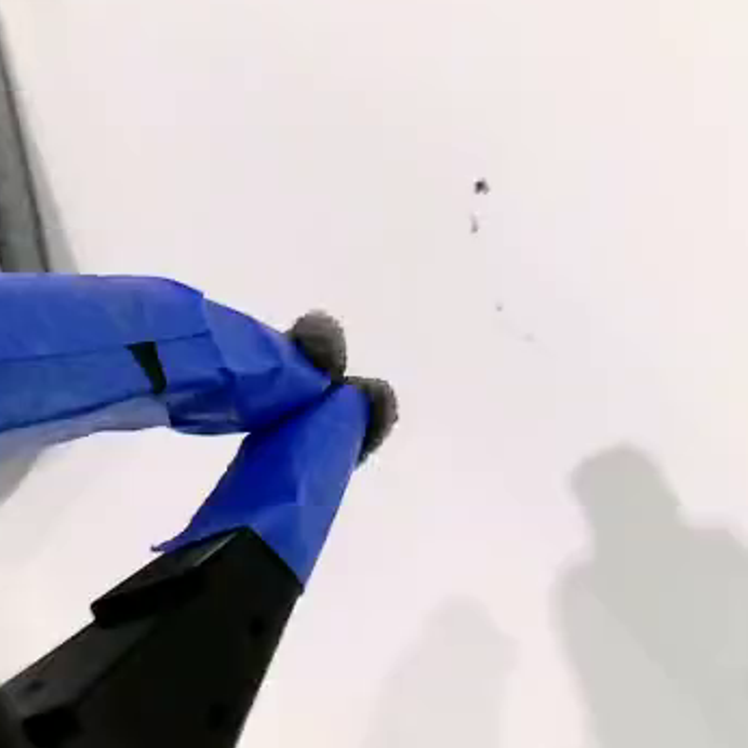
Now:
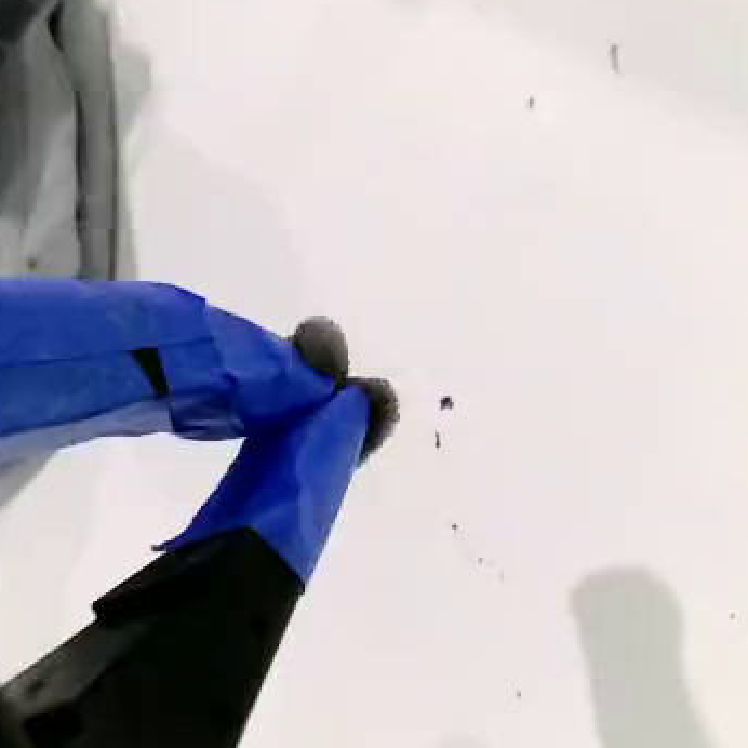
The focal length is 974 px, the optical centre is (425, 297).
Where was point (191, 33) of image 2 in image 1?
out of view
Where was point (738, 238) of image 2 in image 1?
out of view
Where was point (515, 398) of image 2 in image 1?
[592, 206]
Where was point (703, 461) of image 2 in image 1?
out of view
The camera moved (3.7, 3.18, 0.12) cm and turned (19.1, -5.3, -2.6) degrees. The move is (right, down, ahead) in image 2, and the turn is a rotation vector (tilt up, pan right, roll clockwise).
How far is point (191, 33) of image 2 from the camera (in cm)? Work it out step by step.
Same point in image 1: out of view, so can't triangulate
Depth by eye: about 32.5 cm
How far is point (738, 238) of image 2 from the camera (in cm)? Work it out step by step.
Same point in image 1: out of view, so can't triangulate
Depth by eye: about 18.8 cm
